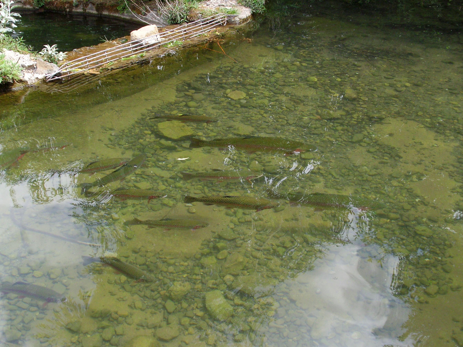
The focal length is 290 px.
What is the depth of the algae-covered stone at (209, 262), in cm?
351.0
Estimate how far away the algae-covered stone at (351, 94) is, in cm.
659.4
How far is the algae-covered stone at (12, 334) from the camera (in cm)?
288.3
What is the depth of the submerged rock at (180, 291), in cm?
323.4
